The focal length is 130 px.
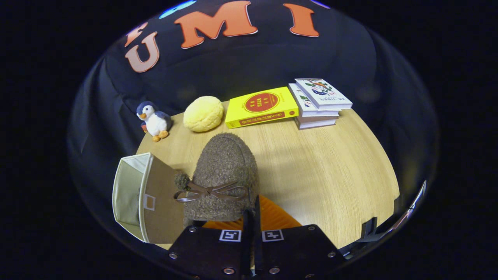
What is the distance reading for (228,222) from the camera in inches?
3.42

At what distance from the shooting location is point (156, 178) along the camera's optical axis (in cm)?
21.7

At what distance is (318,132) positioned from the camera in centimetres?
40.0

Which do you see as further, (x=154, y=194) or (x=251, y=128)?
(x=251, y=128)

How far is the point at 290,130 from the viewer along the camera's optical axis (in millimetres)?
428

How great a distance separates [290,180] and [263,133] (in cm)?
20.4

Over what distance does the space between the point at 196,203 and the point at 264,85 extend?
63.5 centimetres

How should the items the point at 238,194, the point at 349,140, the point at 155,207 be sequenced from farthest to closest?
the point at 349,140, the point at 155,207, the point at 238,194

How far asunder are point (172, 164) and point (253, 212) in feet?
1.43

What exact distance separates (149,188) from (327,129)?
21.81 inches

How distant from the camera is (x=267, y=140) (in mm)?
416

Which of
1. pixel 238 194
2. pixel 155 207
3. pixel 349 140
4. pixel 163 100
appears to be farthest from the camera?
pixel 163 100

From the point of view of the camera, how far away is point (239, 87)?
58.5cm

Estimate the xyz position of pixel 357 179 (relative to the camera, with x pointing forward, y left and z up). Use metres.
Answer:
(0.265, -0.301, -0.114)

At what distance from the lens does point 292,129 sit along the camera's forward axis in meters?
0.43

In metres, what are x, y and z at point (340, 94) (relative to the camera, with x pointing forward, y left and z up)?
(0.390, -0.352, 0.234)

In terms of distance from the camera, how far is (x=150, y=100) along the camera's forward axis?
619 mm

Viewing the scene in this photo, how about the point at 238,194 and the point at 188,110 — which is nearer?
the point at 238,194

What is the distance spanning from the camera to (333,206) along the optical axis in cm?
24.5

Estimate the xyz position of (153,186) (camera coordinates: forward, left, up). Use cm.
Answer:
(19.9, 21.5, -10.2)

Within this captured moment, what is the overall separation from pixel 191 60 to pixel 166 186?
2.026 ft

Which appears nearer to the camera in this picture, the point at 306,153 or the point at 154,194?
the point at 154,194

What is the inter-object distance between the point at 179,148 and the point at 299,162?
0.45 meters
